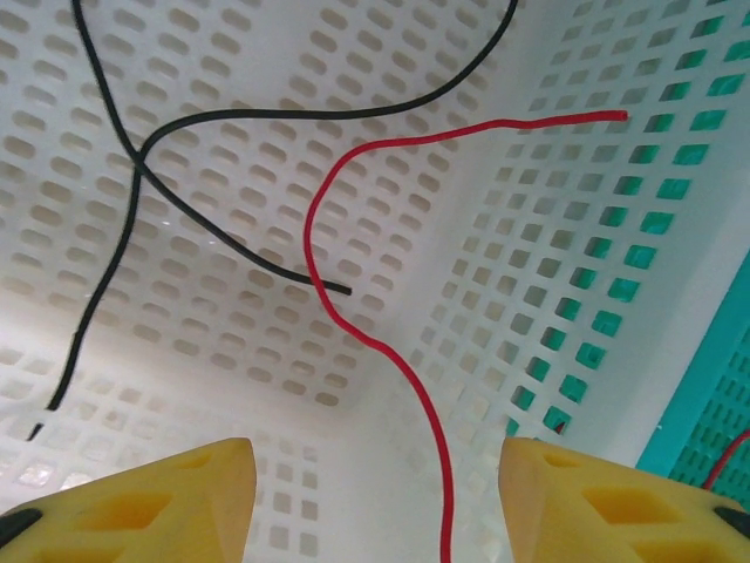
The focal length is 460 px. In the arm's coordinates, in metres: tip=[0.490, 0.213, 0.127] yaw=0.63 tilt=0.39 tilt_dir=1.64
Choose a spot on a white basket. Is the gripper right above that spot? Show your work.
White basket: pixel (466, 243)
Going straight down, the gripper lands at: (322, 338)
Offset right in the picture ≈ 0.059 m
Offset up in the picture ≈ 0.041 m
Picture right, in the arm's axes = (cos(yaw), sin(yaw)) = (cos(0.63), sin(0.63)) = (0.808, 0.589)
Picture up, in the arm's axes = (-sin(yaw), cos(yaw)) = (-0.589, 0.808)
Move = offset right × picture right + offset up × picture up = 0.059 × (0.808, 0.589) + 0.041 × (-0.589, 0.808) = (0.024, 0.068) m
New position = tip + move = (0.490, 0.213) + (0.024, 0.068) = (0.514, 0.281) m
Length of the move = √(0.024² + 0.068²) = 0.072 m
Lined up (within 0.02 m)? 0.072 ≥ 0.02, so no
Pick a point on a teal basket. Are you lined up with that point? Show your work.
Teal basket: pixel (720, 372)
Going straight down, the gripper lands at: (322, 338)
Offset right in the picture ≈ 0.097 m
Offset up in the picture ≈ 0.009 m (as if seen from straight overhead; perspective puts the point's pixel below the landing spot)
Picture right, in the arm's axes = (cos(yaw), sin(yaw)) = (cos(0.63), sin(0.63)) = (0.808, 0.589)
Picture up, in the arm's axes = (-sin(yaw), cos(yaw)) = (-0.589, 0.808)
Move = offset right × picture right + offset up × picture up = 0.097 × (0.808, 0.589) + 0.009 × (-0.589, 0.808) = (0.073, 0.064) m
New position = tip + move = (0.490, 0.213) + (0.073, 0.064) = (0.563, 0.277) m
Length of the move = √(0.073² + 0.064²) = 0.097 m
Lined up (within 0.02 m)? 0.097 ≥ 0.02, so no
